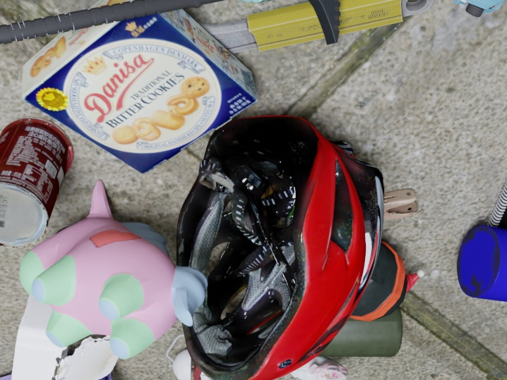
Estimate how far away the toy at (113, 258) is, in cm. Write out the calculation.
Endpoints: (54, 234), (160, 338)
Physical size ≈ 14.0 cm
Size in pixels = √((160 − 54)² + (338 − 234)²) = 148 px
Focal length ≈ 650 px
Depth = focal length × physical size ÷ size in pixels = 650 × 14.0 ÷ 148 = 61.5 cm
